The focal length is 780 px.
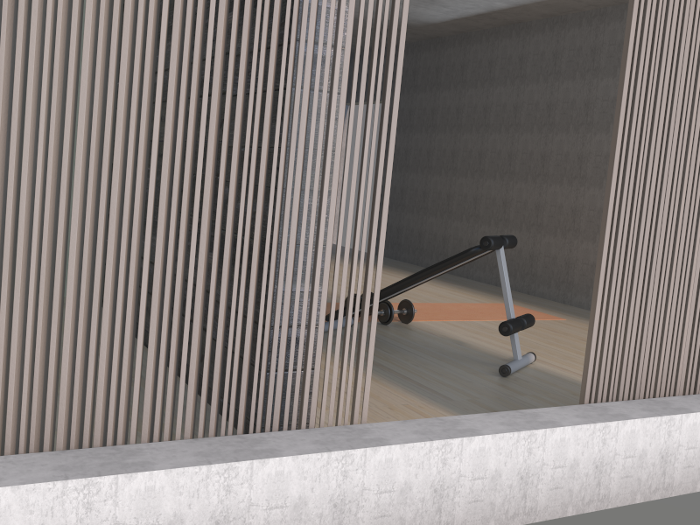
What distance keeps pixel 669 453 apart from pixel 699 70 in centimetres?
143

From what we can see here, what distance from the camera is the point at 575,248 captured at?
7.23 metres

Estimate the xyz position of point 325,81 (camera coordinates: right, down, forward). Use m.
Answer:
(-0.07, -0.50, 2.15)

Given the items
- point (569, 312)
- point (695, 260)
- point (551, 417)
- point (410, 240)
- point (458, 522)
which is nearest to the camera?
point (458, 522)

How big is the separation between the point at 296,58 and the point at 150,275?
1868mm

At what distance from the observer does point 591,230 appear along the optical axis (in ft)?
23.2

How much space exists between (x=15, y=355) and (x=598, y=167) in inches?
239

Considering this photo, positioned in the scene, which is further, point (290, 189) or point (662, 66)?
point (662, 66)

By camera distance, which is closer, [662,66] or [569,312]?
[662,66]

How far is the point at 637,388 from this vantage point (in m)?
2.97

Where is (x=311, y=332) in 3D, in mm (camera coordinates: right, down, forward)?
(-109, 203, 2244)

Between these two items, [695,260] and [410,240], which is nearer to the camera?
[695,260]

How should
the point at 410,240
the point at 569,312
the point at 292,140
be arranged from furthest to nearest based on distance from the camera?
the point at 410,240
the point at 569,312
the point at 292,140

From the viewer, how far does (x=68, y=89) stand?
1.84 metres

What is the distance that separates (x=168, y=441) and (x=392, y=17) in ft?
4.41

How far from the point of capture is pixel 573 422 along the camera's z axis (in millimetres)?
2568

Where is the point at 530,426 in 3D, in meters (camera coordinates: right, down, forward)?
(0.58, 0.52, 2.48)

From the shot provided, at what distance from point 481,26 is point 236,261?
6998 millimetres

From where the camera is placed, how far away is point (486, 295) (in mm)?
7429

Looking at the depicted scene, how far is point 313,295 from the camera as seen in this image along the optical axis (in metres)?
2.23

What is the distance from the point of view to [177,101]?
199 cm

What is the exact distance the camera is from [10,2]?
176cm

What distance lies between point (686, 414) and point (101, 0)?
7.76 ft
